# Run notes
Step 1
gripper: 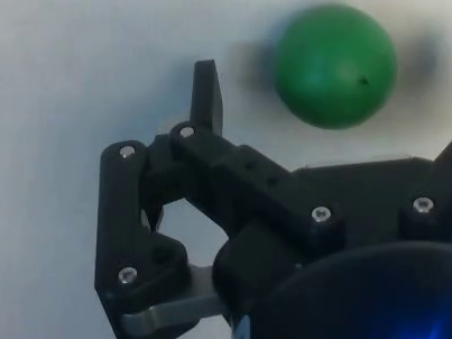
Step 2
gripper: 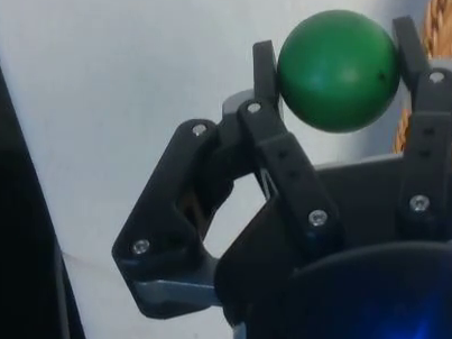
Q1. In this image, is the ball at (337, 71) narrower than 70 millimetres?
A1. yes

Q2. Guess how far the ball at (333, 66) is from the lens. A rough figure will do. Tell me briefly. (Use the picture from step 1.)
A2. The estimated depth of the ball at (333, 66) from the camera is 225 millimetres.

